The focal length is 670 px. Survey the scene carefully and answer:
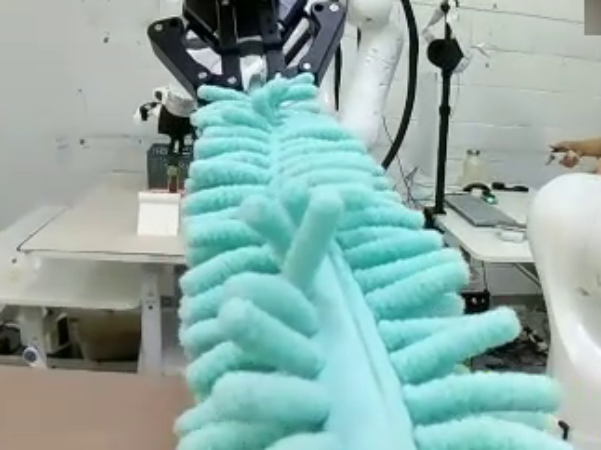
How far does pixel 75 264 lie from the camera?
192.1 centimetres

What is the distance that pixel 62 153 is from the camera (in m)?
3.134

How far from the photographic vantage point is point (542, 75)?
3397 mm

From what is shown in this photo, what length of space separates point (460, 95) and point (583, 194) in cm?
289.7

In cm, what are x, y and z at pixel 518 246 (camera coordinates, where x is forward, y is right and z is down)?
(178.6, 59.8, 6.1)

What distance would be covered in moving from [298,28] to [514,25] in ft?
10.597

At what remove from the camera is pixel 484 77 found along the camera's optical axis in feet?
10.978

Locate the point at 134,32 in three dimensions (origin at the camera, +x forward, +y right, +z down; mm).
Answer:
(3070, -796, -918)

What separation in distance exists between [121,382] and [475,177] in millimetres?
2152

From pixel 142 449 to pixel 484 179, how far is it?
90.06 inches

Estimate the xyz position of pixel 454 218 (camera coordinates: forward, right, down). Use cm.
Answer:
(207.8, 48.5, -1.9)

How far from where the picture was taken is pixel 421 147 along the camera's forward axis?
2862mm

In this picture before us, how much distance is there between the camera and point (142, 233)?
5.530ft

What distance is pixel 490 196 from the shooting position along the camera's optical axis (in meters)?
2.434

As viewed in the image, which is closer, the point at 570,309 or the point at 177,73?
the point at 177,73

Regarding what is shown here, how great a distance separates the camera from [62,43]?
3.021 m

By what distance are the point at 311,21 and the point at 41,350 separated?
150.5 centimetres

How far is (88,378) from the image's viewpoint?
70.0 centimetres

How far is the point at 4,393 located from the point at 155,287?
3.484ft

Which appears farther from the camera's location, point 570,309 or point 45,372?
point 45,372

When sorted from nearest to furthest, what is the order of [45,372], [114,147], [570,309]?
[570,309]
[45,372]
[114,147]

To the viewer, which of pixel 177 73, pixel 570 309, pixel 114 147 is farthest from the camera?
pixel 114 147

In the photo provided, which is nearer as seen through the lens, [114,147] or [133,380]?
[133,380]
